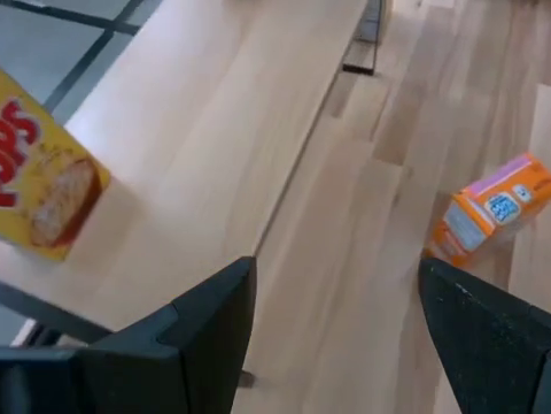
How should I move, left or right, to get my gripper in line with the orange box at (494, 206)?
[A] right
[B] left
=> A
What is the forward (approach-axis) distance from the jaw tips to the orange box at (494, 206)?
[A] 251 mm
[B] 156 mm
[C] 404 mm
[D] 97 mm
=> B
